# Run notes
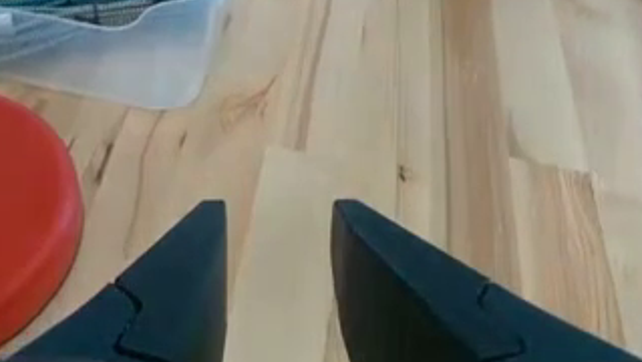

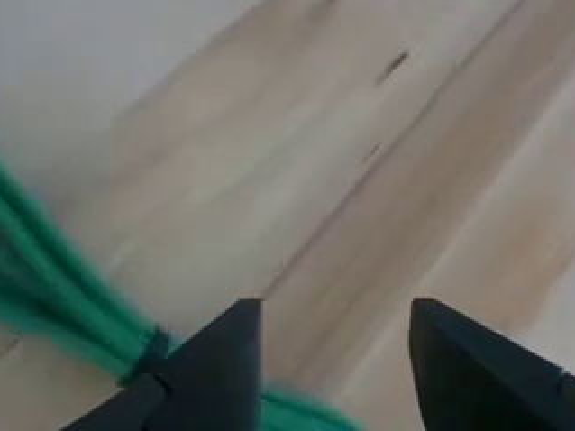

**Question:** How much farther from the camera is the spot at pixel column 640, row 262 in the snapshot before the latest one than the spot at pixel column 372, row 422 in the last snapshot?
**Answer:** 19.2 centimeters

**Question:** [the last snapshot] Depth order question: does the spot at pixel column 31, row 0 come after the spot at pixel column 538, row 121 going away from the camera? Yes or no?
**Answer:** no

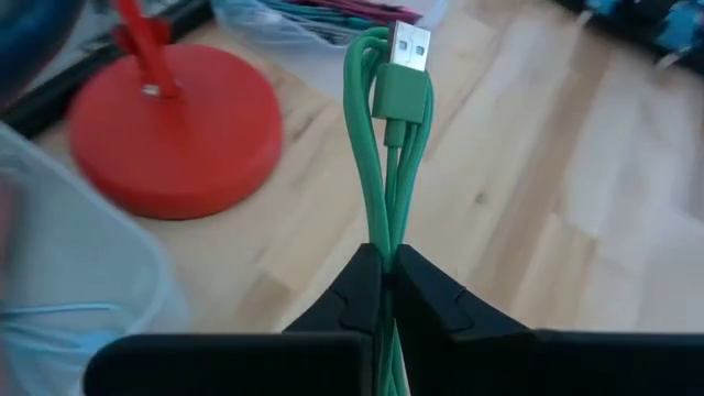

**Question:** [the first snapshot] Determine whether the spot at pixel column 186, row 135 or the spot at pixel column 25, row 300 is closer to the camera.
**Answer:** the spot at pixel column 25, row 300

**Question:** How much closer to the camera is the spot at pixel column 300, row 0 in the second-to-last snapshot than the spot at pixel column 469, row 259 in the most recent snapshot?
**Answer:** 10.9 centimeters

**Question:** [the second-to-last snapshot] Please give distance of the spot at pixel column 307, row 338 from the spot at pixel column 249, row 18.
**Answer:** about 8.4 centimeters

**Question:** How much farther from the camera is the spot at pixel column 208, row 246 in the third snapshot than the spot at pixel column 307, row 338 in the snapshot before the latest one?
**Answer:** 9.5 centimeters

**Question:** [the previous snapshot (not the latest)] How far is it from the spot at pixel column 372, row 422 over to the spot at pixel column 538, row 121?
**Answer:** about 11.8 centimeters

